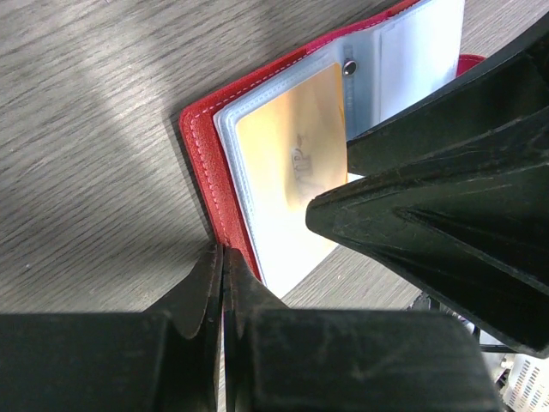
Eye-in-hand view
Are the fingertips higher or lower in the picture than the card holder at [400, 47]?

lower

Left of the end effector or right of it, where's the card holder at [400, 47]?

right

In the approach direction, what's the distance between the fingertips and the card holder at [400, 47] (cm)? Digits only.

7.0

